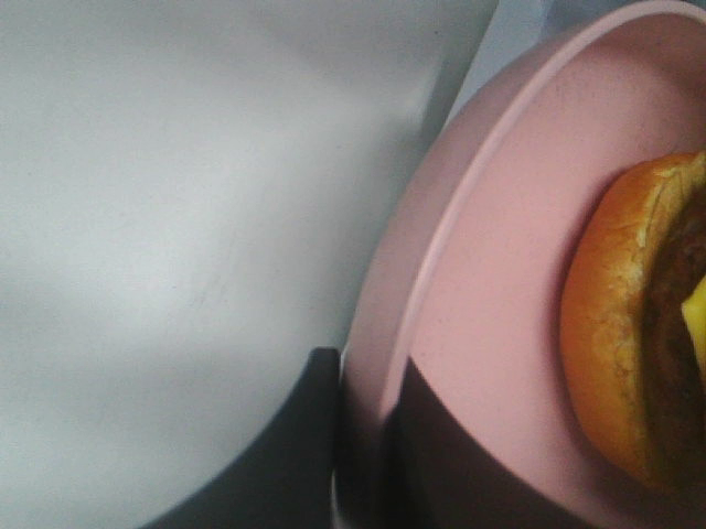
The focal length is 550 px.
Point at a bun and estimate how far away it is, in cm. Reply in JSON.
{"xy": [618, 332], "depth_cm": 13.7}
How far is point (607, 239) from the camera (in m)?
0.144
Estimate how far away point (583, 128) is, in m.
0.141
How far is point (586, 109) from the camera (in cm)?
13.9
